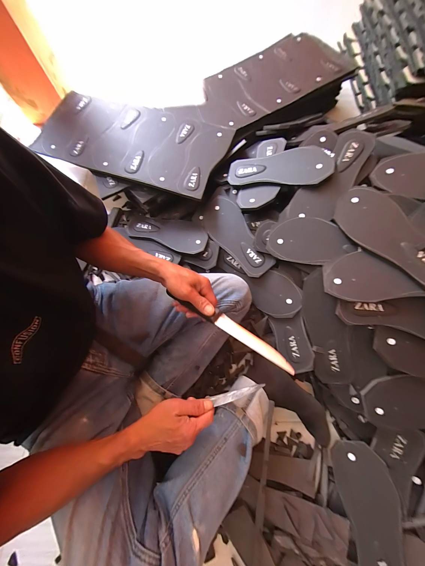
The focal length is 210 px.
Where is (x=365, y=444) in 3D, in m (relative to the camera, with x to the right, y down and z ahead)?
(0.322, 0.341, 0.443)

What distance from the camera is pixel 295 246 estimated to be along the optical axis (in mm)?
474

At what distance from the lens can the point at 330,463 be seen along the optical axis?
1.570 feet

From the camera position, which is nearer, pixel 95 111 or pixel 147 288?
pixel 147 288

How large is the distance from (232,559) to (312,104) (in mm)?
1231

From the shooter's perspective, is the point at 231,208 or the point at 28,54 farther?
the point at 28,54

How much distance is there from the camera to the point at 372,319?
1.306 feet

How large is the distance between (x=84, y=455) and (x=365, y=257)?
575 mm

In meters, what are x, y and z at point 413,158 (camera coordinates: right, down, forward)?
(0.403, -0.250, 0.422)

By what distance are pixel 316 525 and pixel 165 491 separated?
310 millimetres

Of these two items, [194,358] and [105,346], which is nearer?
[105,346]

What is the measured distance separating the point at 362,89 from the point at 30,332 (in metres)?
1.233

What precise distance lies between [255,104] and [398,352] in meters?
0.777

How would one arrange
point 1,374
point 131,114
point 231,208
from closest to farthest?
point 1,374, point 231,208, point 131,114

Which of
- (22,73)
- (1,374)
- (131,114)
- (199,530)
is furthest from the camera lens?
(22,73)

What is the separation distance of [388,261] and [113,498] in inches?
24.12

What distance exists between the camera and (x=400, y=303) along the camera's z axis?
0.392 metres

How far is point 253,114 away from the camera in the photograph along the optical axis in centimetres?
64.1

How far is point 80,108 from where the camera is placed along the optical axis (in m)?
0.667

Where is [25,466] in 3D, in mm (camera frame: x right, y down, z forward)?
(-262, 259, 295)

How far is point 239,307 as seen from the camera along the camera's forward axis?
0.476 meters

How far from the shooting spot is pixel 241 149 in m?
0.608

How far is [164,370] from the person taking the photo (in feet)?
1.582
